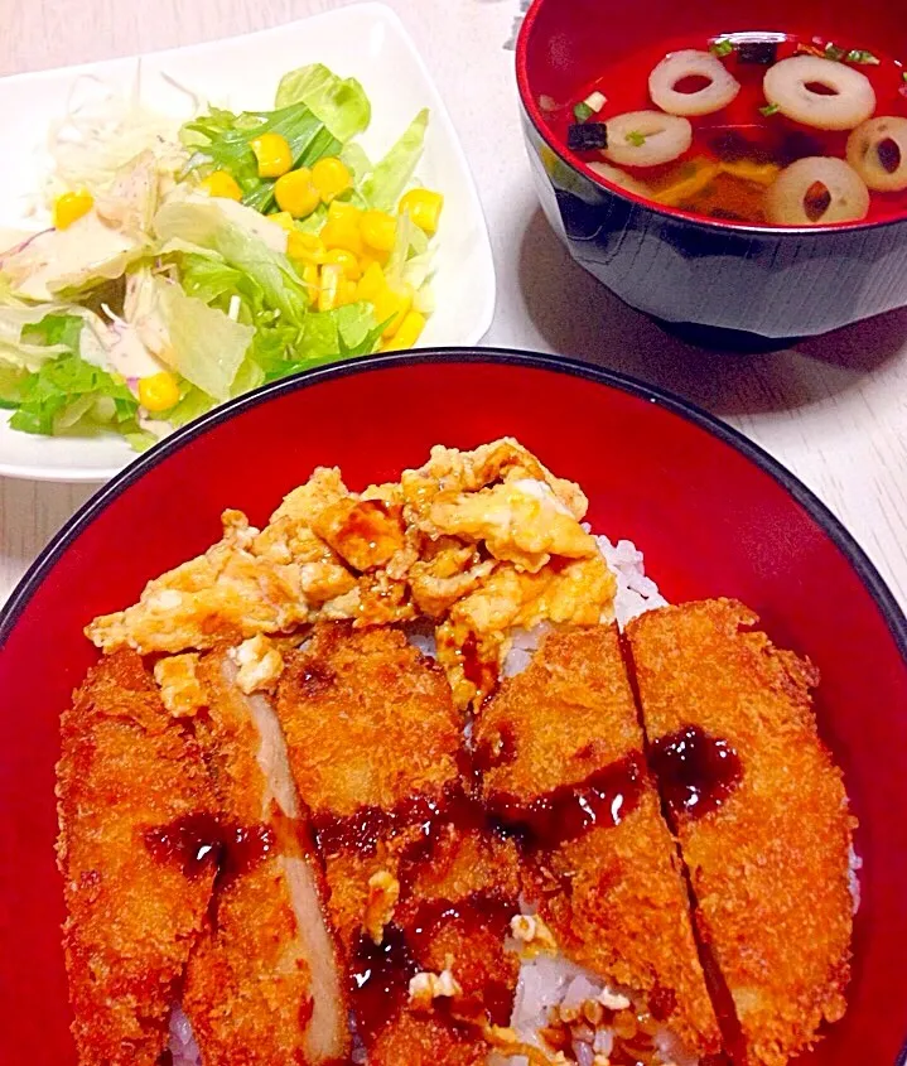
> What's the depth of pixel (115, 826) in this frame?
Maybe 27.1 cm.
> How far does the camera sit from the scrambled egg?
Around 30.1 cm.
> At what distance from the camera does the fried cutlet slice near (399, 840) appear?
Somewhere near 27.2 cm.
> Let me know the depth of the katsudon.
Maybe 27.5 cm.
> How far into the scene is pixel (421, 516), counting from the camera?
Looks like 30.1 cm.
